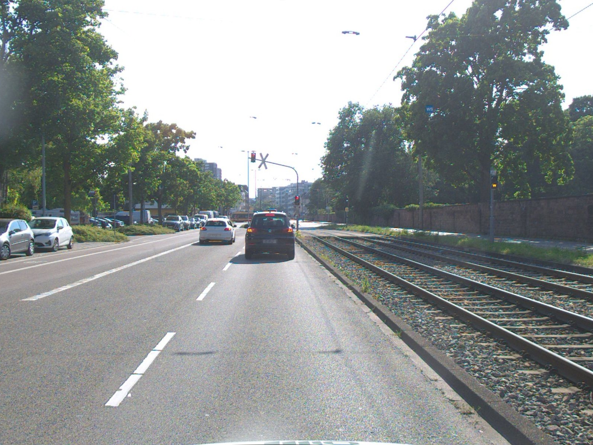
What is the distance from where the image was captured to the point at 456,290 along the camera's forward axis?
12.8 metres

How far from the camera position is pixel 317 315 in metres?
9.07

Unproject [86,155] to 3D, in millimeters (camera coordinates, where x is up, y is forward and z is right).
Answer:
(3812, 35729, -12671)

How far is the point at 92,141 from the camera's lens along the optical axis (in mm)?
36876

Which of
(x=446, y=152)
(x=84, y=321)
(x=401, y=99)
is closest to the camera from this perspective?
(x=84, y=321)

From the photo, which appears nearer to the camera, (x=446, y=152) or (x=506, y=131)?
(x=506, y=131)

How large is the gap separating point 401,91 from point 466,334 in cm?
3530

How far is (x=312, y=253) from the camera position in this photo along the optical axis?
970 inches

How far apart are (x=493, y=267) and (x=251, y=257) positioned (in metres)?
8.27

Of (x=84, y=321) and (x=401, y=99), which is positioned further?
(x=401, y=99)

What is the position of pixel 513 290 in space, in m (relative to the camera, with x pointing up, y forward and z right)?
(-1.35, 12.66, 4.53)

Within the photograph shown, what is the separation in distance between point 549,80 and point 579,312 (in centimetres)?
2967

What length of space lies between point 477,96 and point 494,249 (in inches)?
967

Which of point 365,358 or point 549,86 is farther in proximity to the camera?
point 549,86

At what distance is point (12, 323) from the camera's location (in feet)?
26.6

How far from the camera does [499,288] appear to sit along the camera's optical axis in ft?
42.5

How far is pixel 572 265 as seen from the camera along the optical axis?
664 inches

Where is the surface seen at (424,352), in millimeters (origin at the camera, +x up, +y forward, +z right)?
(-1401, 6851, 1459)

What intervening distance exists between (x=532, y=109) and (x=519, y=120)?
1.00 m

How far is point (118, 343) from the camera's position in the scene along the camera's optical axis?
6962mm

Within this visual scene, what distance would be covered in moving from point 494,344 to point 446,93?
34.0 meters

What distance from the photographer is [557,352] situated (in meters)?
7.14

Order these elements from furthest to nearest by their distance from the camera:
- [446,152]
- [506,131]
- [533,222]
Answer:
[446,152] → [506,131] → [533,222]
